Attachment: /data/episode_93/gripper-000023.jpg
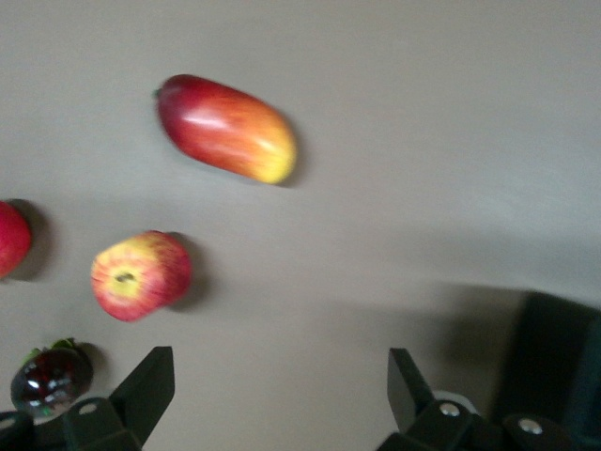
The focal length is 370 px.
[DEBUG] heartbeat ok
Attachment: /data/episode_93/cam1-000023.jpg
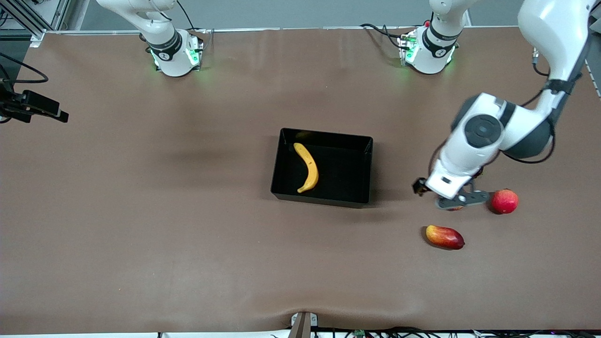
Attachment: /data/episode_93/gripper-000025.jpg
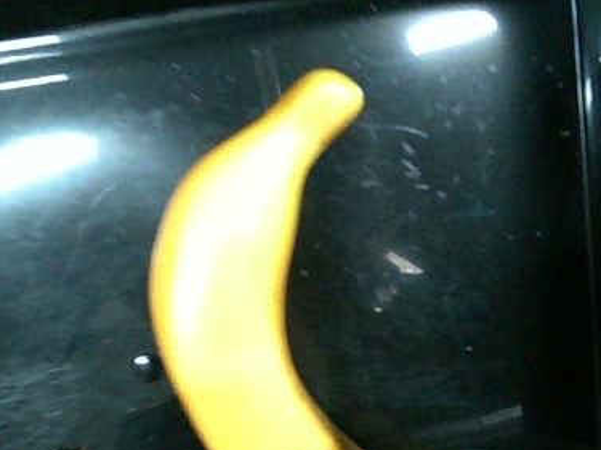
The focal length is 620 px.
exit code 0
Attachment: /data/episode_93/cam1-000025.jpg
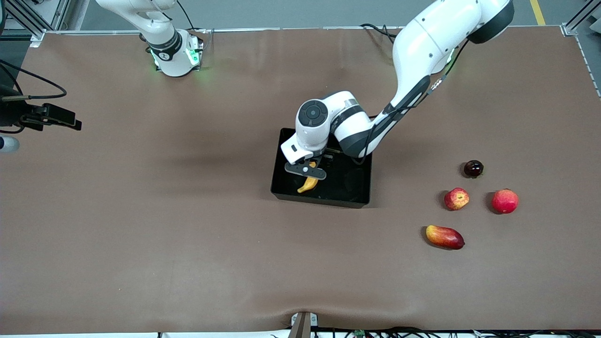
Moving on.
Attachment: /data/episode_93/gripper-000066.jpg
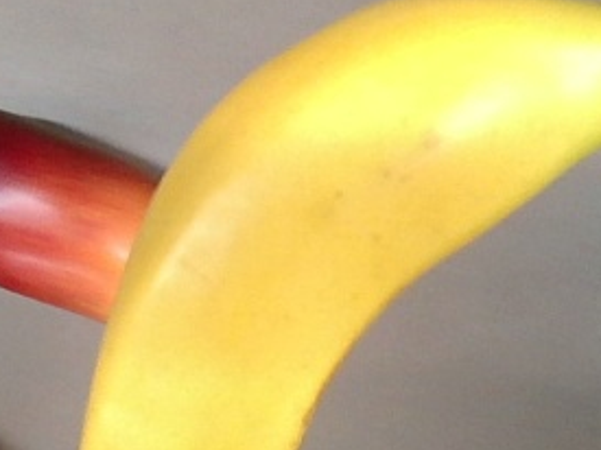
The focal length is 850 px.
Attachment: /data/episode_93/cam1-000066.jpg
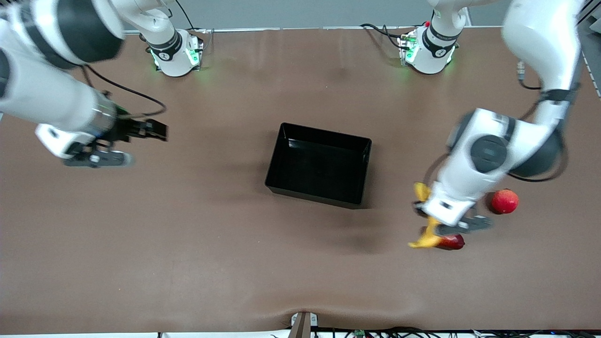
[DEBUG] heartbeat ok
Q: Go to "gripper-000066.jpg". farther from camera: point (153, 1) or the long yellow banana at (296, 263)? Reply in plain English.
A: For point (153, 1) versus the long yellow banana at (296, 263), the deeper object is point (153, 1).
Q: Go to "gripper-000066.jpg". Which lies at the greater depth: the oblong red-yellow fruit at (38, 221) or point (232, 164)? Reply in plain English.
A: Comparing point (232, 164) and the oblong red-yellow fruit at (38, 221), the more distant object is the oblong red-yellow fruit at (38, 221).
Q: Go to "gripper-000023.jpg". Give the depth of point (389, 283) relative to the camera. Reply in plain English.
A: The distance from the camera to point (389, 283) comes out to 31.8 centimeters.
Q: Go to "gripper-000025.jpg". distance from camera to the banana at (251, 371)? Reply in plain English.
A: The banana at (251, 371) is at a depth of 16.5 centimeters.
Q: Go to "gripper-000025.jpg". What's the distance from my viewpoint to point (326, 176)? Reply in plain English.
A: Point (326, 176) appears at a camera distance of 19.6 centimeters.
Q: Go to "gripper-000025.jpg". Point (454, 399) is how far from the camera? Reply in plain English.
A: From the lens, point (454, 399) is about 20.5 centimeters away.
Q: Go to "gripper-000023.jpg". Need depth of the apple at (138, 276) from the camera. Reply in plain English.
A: Measured from the camera, the apple at (138, 276) is 27.8 centimeters away.
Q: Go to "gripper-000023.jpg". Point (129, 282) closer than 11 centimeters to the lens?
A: no
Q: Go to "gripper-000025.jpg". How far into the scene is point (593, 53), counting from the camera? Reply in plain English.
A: The camera sees point (593, 53) at a depth of 18.8 centimeters.
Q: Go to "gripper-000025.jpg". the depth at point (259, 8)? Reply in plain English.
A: Along the camera's viewing axis, point (259, 8) is 18.9 centimeters out.
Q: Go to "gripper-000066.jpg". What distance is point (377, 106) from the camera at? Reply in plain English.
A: Relative to the camera, point (377, 106) sits at a depth of 11.7 centimeters.
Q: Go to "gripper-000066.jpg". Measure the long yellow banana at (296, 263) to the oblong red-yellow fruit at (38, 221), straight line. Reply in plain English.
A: The distance from the long yellow banana at (296, 263) to the oblong red-yellow fruit at (38, 221) is 20.8 centimeters.
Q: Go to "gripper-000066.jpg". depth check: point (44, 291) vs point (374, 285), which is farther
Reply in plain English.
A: For point (44, 291) versus point (374, 285), the deeper object is point (44, 291).
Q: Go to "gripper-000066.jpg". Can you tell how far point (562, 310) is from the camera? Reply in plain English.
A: Point (562, 310) appears at a camera distance of 35.5 centimeters.
